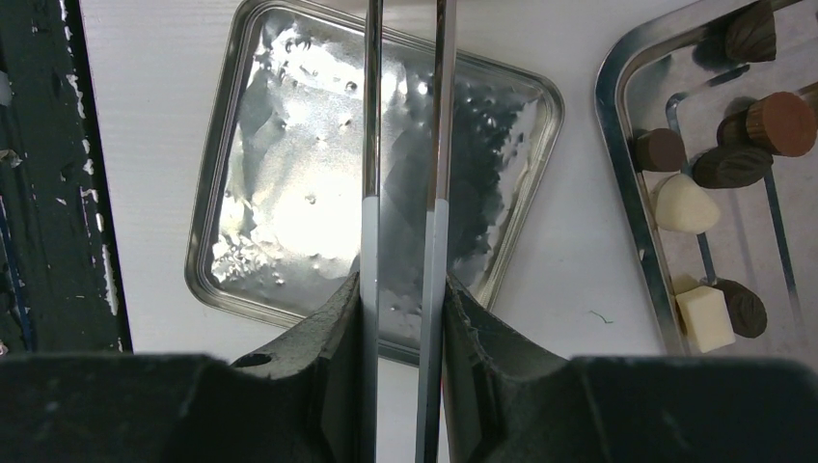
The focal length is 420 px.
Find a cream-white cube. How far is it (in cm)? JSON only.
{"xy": [702, 306], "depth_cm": 24.4}
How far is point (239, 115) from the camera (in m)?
0.24
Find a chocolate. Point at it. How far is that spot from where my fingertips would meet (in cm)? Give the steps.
Where the fingertips would meet: pixel (402, 280), depth ~ 15.0 cm
Chocolate: pixel (731, 166), depth ~ 22.6 cm
Forward = object depth - fingertip depth = 22.6 - 15.0 = 7.6 cm
Right of the fingertips ~ 17.9 cm
Down from the fingertips ~ -5.3 cm
Straight-line distance = sqrt(forward**2 + right**2 + down**2) = sqrt(7.6**2 + 17.9**2 + (-5.3)**2) = 20.2 cm
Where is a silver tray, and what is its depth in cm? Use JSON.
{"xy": [277, 214], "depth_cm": 25.1}
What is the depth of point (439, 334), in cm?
11.6
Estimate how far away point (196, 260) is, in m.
0.26
